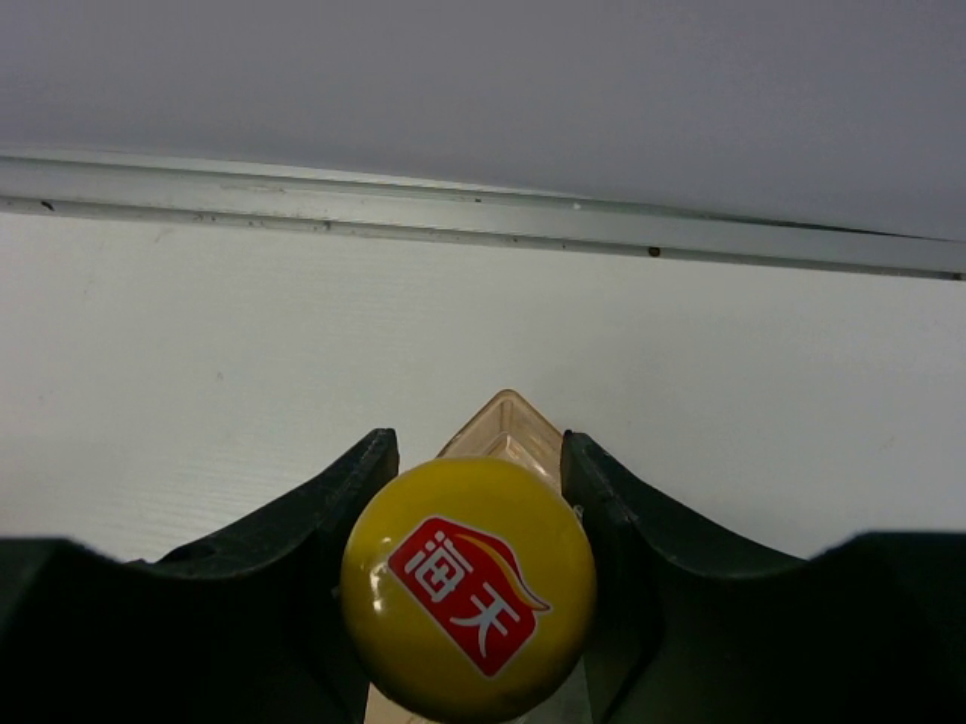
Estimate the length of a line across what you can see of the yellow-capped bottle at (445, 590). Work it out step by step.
True size ≈ 3.5 cm
Edges: (340, 590), (595, 590)
Size in the image = 595 − 340 = 255 px
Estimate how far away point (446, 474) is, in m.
0.084
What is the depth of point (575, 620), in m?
0.077
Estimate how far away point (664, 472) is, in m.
0.303
